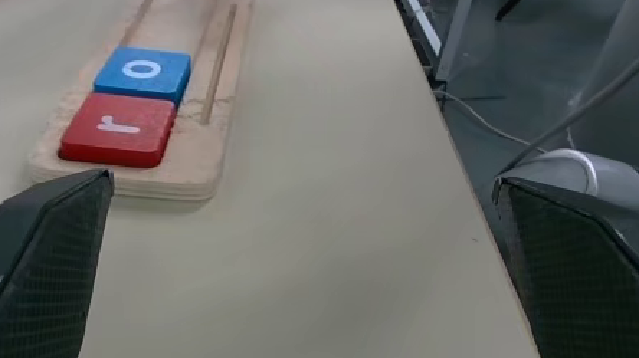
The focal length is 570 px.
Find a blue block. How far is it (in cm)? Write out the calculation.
Location: (146, 74)
Opposite edges: (103, 67), (187, 80)
Size in pixels = √((187 - 103)² + (80 - 67)²) = 85 px
Physical size ≈ 3.1 cm
Distance = focal length × physical size / size in pixels = 570 × 3.1 / 85 = 20.8 cm
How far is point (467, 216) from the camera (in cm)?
16.8
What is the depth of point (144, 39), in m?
0.242
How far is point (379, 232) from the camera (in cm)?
16.1
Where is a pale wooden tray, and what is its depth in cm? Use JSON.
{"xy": [197, 17], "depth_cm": 26.2}
